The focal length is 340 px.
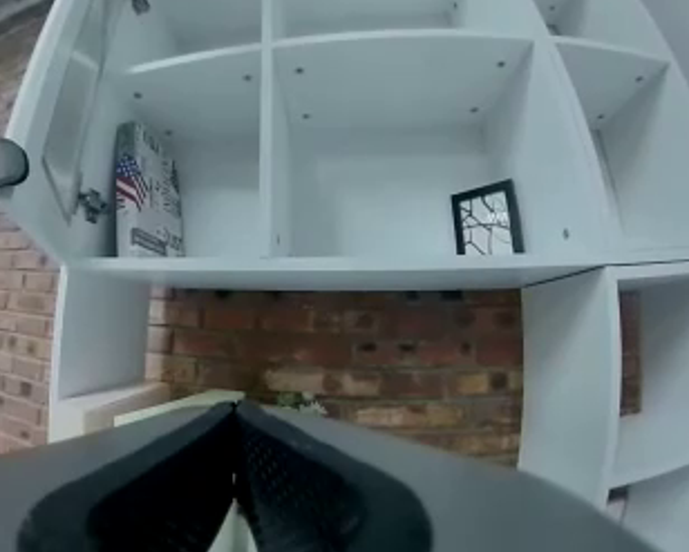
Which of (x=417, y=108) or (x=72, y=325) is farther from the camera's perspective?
(x=417, y=108)

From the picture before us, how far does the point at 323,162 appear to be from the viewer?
62.8cm

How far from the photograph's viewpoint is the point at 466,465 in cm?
8.2

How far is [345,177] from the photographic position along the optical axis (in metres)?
0.625

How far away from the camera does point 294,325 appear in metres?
0.646

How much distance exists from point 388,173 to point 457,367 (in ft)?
1.252

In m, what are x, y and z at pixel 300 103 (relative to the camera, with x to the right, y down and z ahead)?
(-0.063, -0.296, 0.535)

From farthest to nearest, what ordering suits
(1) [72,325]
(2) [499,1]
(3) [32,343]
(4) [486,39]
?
(3) [32,343]
(2) [499,1]
(4) [486,39]
(1) [72,325]

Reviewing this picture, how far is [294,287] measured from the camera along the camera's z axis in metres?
0.544

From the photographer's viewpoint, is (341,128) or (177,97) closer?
(177,97)

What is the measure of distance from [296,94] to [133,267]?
381 millimetres

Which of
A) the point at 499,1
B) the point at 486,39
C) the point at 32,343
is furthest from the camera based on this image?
the point at 32,343

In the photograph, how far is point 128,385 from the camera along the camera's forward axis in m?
0.496

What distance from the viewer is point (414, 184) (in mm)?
630

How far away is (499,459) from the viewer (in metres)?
0.625

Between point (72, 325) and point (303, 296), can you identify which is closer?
point (72, 325)

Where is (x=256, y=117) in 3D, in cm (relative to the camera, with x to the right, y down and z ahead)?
(-15.0, -29.0, 55.6)

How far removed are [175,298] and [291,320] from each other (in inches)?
9.83

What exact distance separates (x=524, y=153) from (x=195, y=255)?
59.4 centimetres

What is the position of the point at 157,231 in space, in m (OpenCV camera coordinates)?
(-0.303, -0.070, 0.490)

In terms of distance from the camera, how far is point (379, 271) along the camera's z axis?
14.17 inches

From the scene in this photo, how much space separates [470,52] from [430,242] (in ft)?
1.033

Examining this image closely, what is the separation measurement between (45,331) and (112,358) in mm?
377
